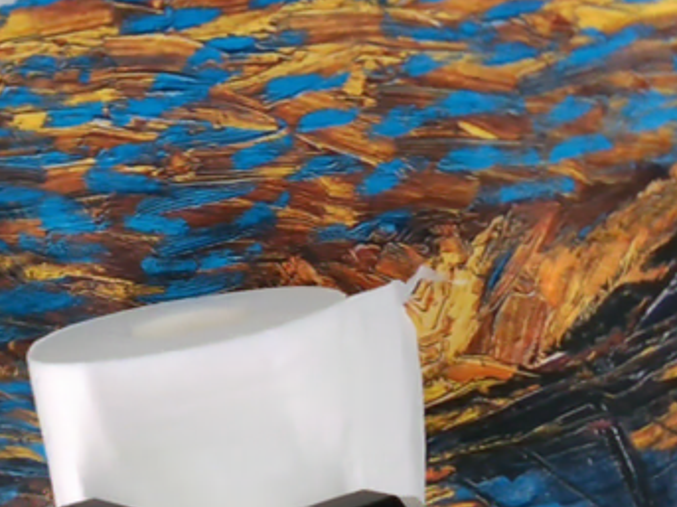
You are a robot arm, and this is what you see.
Q1. Which is closer: the surface at (504, 168), the toilet paper at (227, 399)? Reply in plain English.
A1. Out of the surface at (504, 168) and the toilet paper at (227, 399), closest to the camera is the toilet paper at (227, 399).

Q2. The surface at (14, 87) is how far from the camera in inches? Reply in plain English.
A2. The surface at (14, 87) has a depth from the camera of 13.3 inches.

Q3. Which is at a greater distance from the camera, the surface at (642, 433) or the surface at (393, 348)? Reply in plain English.
A3. When the surface at (642, 433) and the surface at (393, 348) are compared by camera distance, the farther is the surface at (642, 433).

Q4. depth of the surface at (531, 334)
Use inches. Reply in plain English.
A4. The surface at (531, 334) lies at roughly 14.2 inches from the camera.

Q5. Please report the distance between the lens and the surface at (279, 135). Use inches. Reply in plain English.
A5. The picture puts the surface at (279, 135) at a depth of 13.6 inches.

